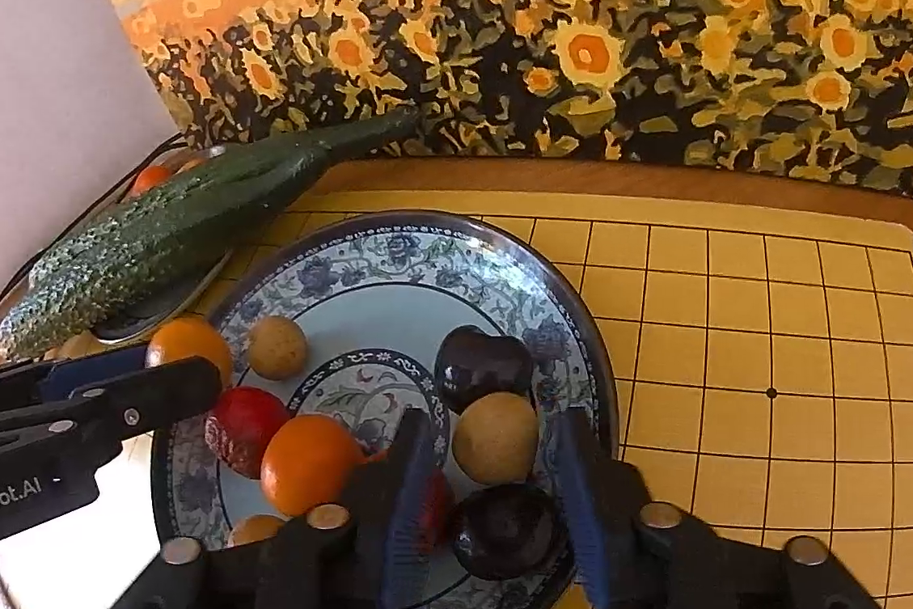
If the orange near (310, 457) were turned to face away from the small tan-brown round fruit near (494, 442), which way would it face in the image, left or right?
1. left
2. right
1.
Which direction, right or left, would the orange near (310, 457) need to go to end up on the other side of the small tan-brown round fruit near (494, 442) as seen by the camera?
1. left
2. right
2.
